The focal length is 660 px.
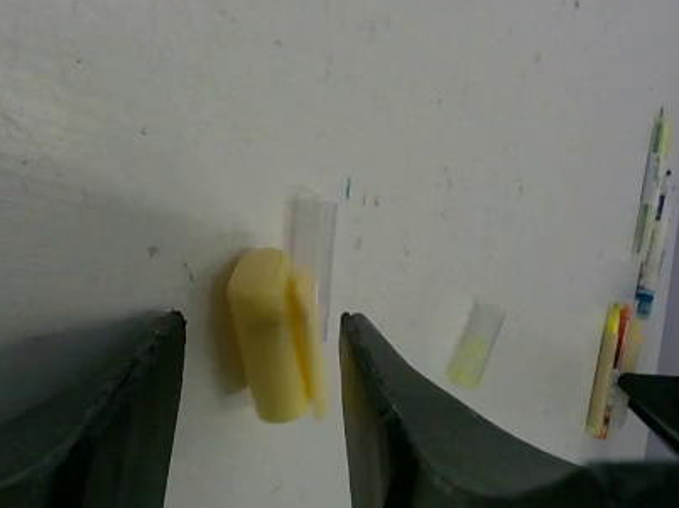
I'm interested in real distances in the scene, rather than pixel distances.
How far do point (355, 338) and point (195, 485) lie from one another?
7.1cm

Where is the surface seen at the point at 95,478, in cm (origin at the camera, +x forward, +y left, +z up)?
(7.6, 2.8, -2.6)

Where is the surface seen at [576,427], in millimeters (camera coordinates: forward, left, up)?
(504, -176, -129)

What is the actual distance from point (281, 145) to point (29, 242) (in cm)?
7.5

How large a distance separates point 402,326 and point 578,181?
0.229m

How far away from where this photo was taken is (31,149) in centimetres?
11.6

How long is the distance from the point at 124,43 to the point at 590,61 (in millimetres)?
354

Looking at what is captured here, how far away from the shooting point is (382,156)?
0.220 metres

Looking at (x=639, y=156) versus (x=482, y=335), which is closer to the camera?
(x=482, y=335)

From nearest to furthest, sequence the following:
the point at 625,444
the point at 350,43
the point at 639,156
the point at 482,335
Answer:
1. the point at 350,43
2. the point at 482,335
3. the point at 639,156
4. the point at 625,444

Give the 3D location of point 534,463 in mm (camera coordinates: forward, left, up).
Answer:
(73, -21, -22)

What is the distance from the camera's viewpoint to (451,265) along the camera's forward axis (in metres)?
0.279

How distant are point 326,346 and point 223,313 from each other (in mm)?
51

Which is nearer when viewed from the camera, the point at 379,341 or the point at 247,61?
the point at 379,341

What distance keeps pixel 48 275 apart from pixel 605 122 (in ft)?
1.401

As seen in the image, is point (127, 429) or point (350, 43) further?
point (350, 43)

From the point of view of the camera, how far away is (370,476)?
0.097 meters

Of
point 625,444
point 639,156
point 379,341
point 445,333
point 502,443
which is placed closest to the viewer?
point 502,443

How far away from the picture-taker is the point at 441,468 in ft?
0.226

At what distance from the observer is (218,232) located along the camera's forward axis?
0.527ft

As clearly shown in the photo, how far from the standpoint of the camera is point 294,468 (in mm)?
203

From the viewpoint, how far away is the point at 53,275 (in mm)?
124

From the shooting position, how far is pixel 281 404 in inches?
6.77
